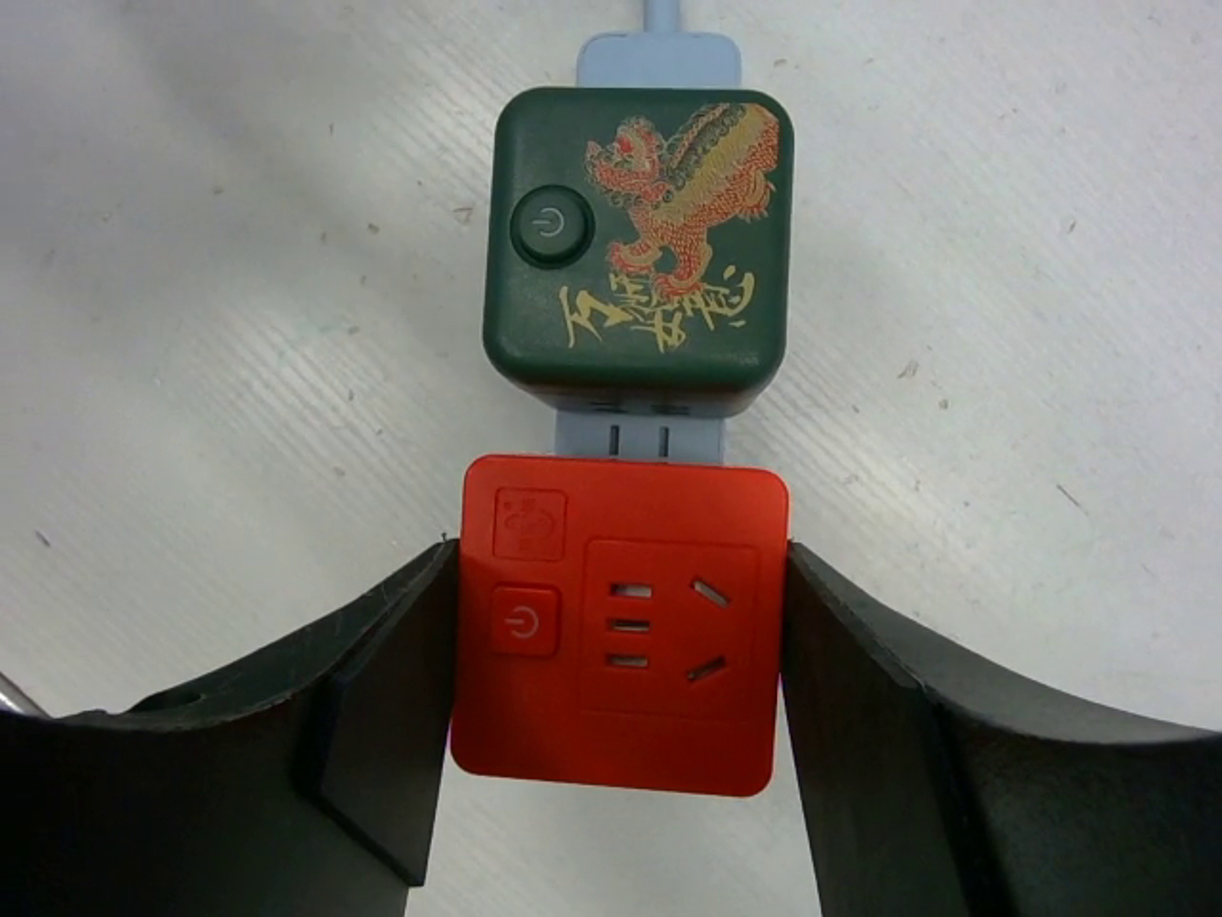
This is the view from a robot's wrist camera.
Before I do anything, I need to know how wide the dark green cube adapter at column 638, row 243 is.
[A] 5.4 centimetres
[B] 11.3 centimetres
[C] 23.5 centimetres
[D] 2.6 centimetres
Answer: A
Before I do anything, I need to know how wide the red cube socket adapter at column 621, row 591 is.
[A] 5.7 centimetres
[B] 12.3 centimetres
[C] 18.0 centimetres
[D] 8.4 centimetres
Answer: A
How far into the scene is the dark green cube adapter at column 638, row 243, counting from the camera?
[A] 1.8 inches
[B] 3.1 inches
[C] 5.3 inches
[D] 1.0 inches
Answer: C
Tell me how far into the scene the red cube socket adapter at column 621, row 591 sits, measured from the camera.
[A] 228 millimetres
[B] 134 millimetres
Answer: B
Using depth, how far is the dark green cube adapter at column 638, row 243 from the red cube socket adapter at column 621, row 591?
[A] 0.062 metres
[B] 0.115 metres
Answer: A
